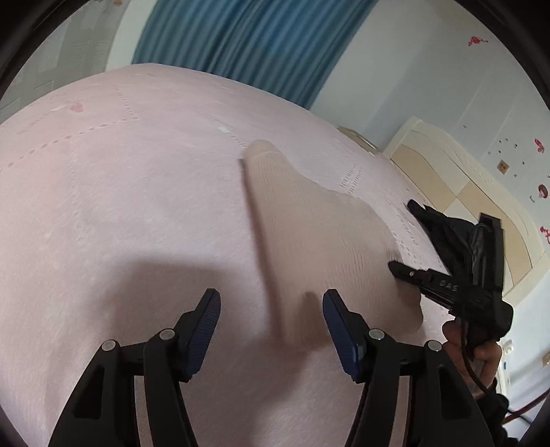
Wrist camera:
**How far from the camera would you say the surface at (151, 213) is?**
18.9 cm

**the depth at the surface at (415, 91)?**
152.4 cm

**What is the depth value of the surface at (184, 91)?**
53.2 cm

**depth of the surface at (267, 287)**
19.2 cm

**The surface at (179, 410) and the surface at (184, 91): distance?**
77.3 cm

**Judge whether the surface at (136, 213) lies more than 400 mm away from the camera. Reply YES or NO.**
NO

